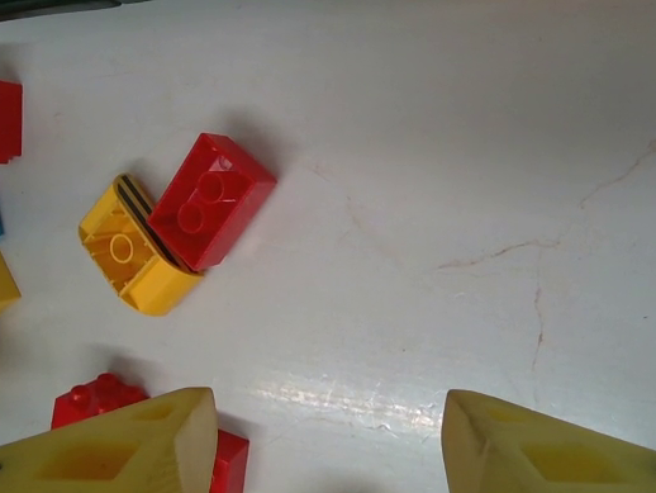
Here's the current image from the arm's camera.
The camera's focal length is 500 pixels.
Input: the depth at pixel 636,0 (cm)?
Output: Depth: 16cm.
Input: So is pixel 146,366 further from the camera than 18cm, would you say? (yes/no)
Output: Yes.
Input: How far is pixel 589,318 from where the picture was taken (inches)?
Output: Looks like 7in.
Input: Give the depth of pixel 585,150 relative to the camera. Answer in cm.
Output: 17cm.
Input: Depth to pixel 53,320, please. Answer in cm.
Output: About 27cm.
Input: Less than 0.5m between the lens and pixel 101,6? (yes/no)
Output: Yes.
